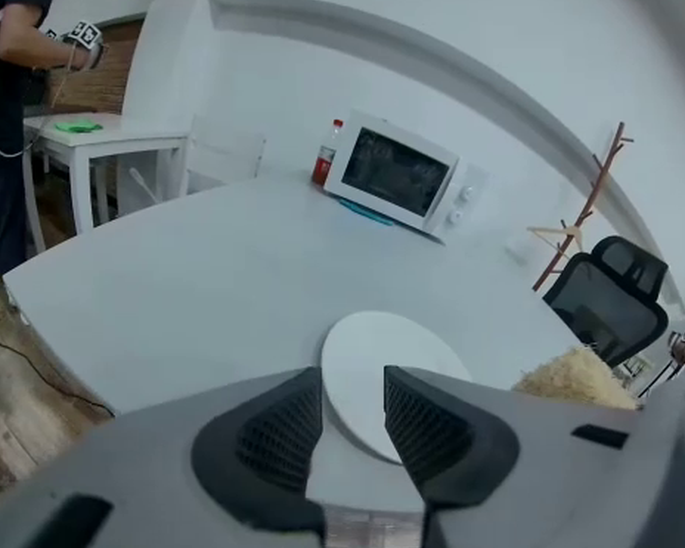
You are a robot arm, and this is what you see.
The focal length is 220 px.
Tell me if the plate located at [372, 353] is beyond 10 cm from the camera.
Yep

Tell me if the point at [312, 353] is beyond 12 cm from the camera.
Yep

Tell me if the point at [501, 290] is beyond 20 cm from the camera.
Yep

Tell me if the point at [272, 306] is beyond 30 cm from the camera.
Nope

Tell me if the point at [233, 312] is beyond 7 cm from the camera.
Yep

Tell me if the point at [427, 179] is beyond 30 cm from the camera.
Yep

